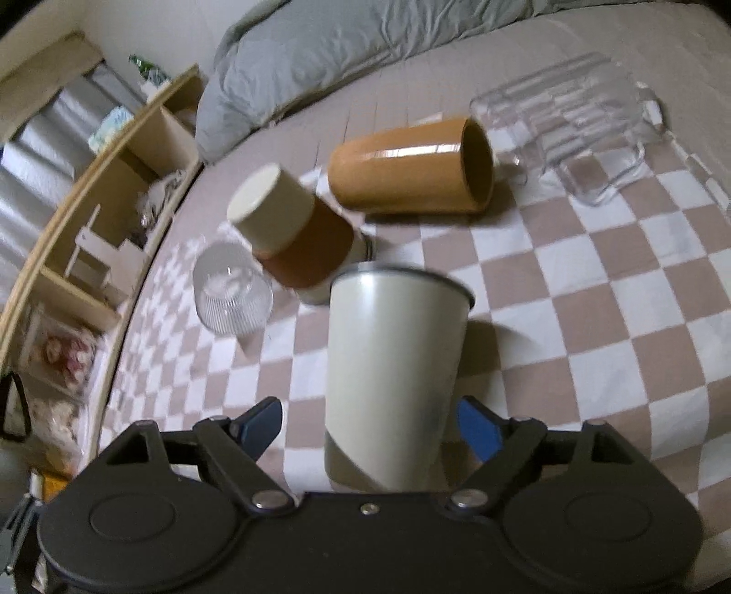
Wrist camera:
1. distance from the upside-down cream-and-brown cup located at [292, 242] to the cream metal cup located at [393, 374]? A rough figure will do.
14 centimeters
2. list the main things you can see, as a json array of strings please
["cream cup with dark rim", "cream-and-brown cup", "orange-brown cup on its side", "ribbed clear glass", "clear mug on its side", "checkered cloth", "grey fabric", "wooden shelf unit", "black gripper with blue pads"]
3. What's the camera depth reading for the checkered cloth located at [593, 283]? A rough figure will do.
17 centimeters
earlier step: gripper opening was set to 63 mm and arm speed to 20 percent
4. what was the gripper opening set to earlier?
63 mm
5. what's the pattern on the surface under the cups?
brown and white checks
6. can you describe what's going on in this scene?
a black gripper with blue pads is positioned around a tall cream cup on a checkered cloth. a few other cups and clear containers sit behind it, some upright and some on their side. there's a wooden shelf unit with odds and ends on the left and grey bedding-like fabric at the back.
